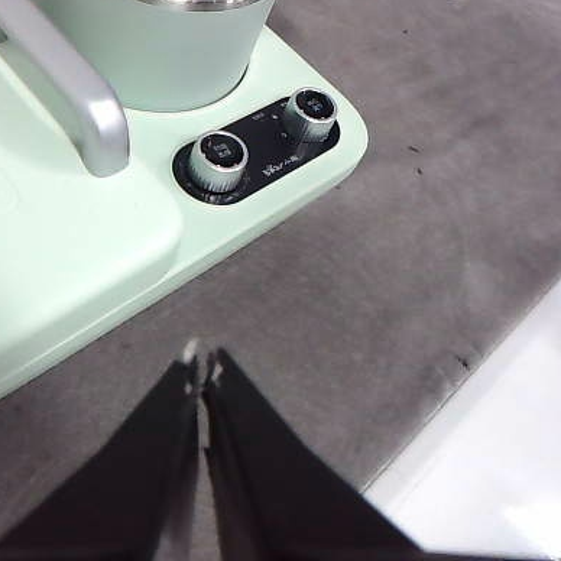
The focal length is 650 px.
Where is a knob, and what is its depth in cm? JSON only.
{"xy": [219, 152], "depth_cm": 37.9}
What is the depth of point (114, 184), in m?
0.333
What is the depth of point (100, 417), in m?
0.351
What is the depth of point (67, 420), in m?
0.347
